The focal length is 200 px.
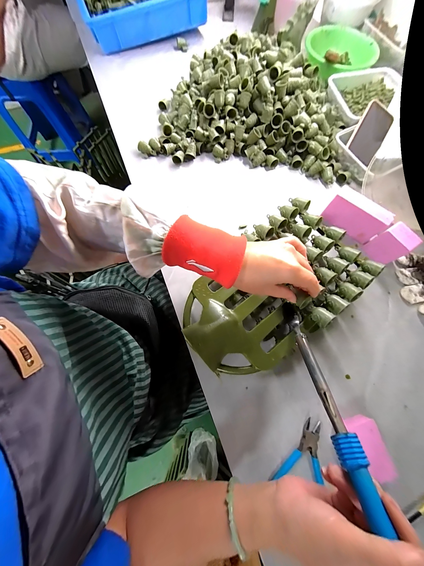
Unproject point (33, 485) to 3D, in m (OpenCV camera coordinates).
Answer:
(-0.131, 0.149, 0.149)

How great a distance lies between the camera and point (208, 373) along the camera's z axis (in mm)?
342

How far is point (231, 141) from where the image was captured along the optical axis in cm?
47.6

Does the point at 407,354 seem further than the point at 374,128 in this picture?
No

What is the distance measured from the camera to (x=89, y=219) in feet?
0.764

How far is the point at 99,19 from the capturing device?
546 mm

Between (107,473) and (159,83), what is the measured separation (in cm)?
104.8

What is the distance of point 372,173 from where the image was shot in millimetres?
434

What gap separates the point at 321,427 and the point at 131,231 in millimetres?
400

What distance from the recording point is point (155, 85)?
2.384 ft

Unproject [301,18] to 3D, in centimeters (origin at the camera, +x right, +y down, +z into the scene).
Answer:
(25.5, -75.1, 57.3)

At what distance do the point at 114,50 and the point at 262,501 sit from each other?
43.62 inches

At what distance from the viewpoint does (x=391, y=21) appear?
61.2 centimetres

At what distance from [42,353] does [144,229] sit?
0.160m

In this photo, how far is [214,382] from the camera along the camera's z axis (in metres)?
0.337

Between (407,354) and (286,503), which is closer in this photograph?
(286,503)

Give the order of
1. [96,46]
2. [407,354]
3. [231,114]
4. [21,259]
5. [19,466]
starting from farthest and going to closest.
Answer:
[96,46] → [231,114] → [407,354] → [21,259] → [19,466]

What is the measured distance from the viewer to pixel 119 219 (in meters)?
0.238

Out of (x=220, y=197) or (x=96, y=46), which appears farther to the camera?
(x=96, y=46)

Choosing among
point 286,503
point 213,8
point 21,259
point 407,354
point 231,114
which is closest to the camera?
point 286,503

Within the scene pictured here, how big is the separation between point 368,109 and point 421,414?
0.647m

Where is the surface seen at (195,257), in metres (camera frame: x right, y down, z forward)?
(-0.019, -0.029, 0.231)

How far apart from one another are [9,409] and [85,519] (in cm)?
12.5
